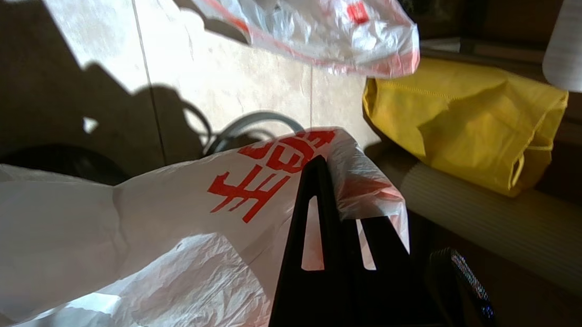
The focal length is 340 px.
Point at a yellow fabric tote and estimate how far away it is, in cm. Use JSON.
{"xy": [468, 125], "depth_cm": 63.8}
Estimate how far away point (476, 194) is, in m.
0.693
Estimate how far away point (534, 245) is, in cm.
62.7
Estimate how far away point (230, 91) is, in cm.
55.7
